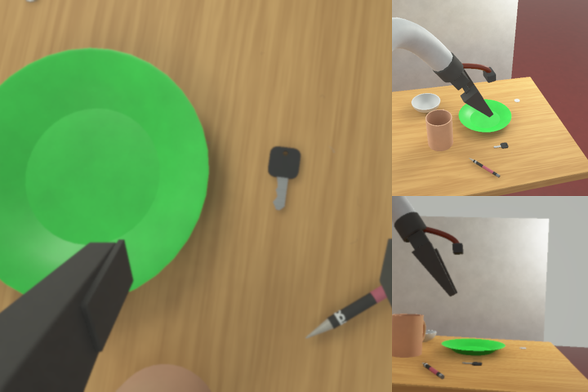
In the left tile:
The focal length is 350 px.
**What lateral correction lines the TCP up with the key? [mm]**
22 millimetres right

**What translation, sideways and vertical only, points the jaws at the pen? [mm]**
72 millimetres right, 121 millimetres down

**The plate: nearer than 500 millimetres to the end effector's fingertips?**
yes

